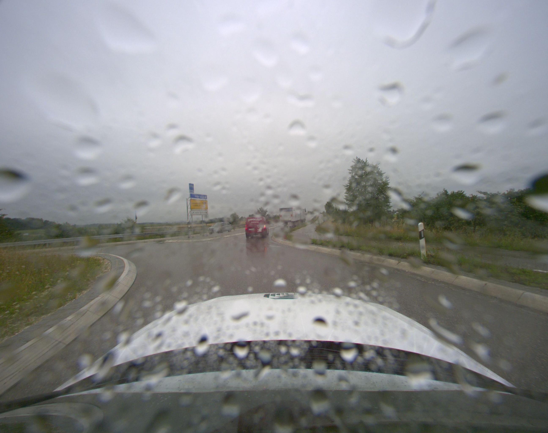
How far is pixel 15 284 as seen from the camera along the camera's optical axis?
14.8 feet

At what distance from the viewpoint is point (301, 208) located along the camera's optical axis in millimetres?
46867

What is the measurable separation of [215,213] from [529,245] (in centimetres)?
2096

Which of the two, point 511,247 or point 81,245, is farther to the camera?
point 81,245

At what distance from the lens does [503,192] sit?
1163cm

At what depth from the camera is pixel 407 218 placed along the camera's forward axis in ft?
60.9

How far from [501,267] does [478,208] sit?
28.8 ft

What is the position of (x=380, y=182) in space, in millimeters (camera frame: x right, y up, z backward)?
(8599, 2724, -17118)

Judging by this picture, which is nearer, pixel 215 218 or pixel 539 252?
pixel 539 252

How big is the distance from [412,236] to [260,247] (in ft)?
36.5

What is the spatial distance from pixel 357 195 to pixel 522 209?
8.93 metres

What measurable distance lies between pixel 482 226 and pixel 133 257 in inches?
672

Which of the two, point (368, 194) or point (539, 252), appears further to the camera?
point (368, 194)

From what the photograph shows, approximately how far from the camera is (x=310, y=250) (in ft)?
32.1

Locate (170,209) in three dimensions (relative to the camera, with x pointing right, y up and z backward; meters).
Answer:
(-10.14, 0.50, -19.29)

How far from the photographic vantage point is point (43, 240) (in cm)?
2231

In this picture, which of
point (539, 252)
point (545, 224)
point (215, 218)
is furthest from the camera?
point (215, 218)

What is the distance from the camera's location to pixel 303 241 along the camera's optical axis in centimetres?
1158

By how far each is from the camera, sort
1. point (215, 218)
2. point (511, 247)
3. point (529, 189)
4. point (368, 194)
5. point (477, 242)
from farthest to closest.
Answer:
point (215, 218) → point (368, 194) → point (529, 189) → point (477, 242) → point (511, 247)

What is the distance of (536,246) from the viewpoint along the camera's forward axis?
252 inches

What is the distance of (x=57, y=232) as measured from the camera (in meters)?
22.6

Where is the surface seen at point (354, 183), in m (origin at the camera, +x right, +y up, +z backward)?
(6.41, 2.65, -17.14)

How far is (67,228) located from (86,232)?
8.25 feet
